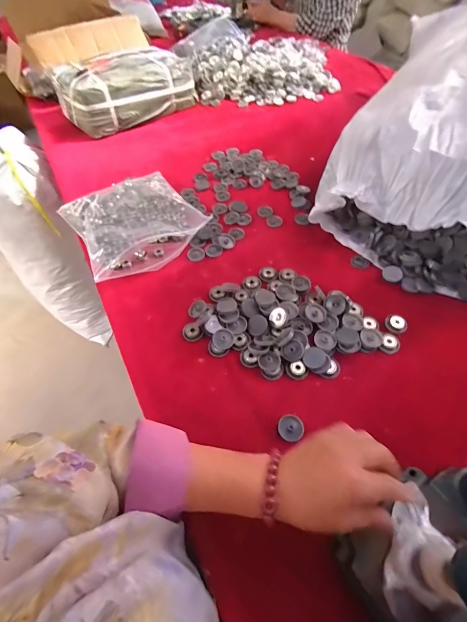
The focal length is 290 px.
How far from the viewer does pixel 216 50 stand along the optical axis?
1125mm

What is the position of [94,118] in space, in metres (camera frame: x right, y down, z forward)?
(-0.397, -0.551, 0.829)

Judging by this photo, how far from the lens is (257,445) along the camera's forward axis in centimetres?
37.0

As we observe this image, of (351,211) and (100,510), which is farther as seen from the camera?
(351,211)

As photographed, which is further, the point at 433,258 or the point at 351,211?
the point at 351,211

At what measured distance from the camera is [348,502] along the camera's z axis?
25.2 centimetres

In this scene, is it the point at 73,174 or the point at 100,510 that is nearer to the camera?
the point at 100,510

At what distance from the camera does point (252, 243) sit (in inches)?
23.83

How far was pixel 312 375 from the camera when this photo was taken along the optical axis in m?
0.433

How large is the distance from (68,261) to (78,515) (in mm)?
987

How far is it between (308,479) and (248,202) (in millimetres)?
577

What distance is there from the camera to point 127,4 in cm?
160.6

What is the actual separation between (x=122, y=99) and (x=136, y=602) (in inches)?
42.17

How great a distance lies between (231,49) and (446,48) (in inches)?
31.10

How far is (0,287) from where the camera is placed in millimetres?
1559

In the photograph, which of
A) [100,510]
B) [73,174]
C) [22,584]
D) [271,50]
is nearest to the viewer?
[22,584]

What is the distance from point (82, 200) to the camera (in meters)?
0.629

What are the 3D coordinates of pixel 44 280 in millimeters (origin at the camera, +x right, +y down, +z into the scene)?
(-699, -113, 1074)

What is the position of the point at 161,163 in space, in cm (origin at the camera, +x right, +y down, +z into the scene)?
(-20.2, -41.2, 81.1)

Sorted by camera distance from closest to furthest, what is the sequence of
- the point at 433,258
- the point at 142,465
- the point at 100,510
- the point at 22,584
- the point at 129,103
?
the point at 22,584 → the point at 100,510 → the point at 142,465 → the point at 433,258 → the point at 129,103

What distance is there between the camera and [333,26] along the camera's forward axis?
1571 mm

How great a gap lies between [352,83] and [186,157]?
32.73 inches

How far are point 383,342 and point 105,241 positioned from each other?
555 mm
